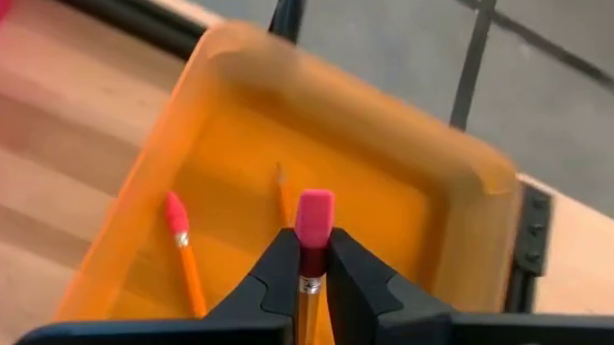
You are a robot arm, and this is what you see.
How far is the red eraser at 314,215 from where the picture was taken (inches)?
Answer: 4 inches
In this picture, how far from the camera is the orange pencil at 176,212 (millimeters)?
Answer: 203 millimeters
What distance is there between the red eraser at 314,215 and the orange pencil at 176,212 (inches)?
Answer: 5 inches
